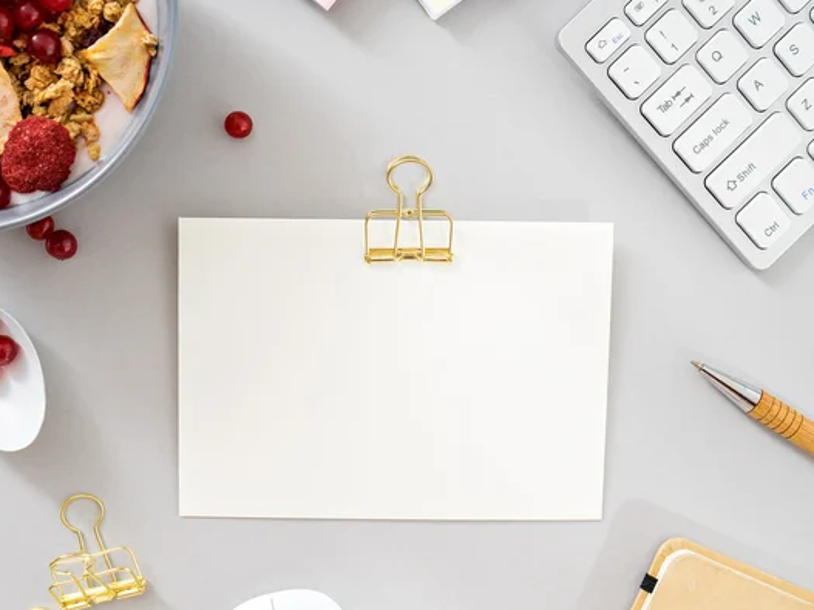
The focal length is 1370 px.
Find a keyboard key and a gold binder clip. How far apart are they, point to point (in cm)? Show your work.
Keyboard key: pixel (754, 161), depth ≈ 46.5 cm
Gold binder clip: pixel (93, 569), depth ≈ 48.2 cm
Offset in the image plane ≈ 26.9 cm
Depth offset = 48.2 - 46.5 = 1.7 cm
Straight-line distance = √(offset in the image plane² + depth offset²) = √(26.9² + 1.7²) = 27.0 cm
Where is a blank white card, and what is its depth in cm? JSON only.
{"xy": [393, 371], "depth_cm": 47.4}
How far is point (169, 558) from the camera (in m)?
0.481
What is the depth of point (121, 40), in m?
0.420
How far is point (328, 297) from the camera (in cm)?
47.2
